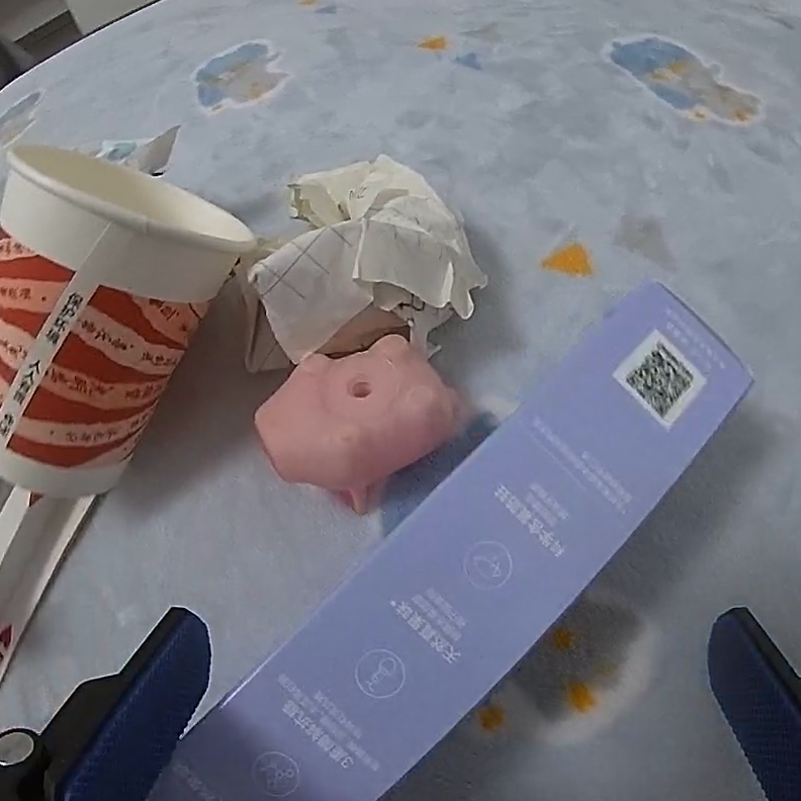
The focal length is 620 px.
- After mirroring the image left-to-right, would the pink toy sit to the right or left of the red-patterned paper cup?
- left
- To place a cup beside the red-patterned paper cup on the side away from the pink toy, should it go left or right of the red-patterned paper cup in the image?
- left
